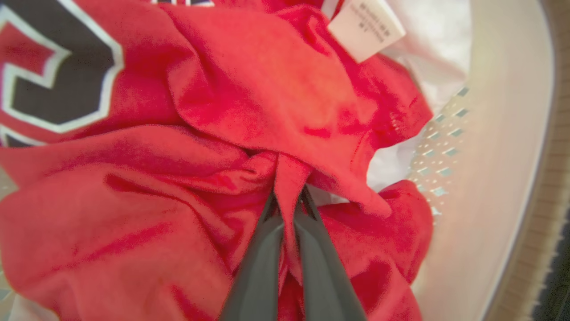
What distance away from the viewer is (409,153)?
0.867 feet
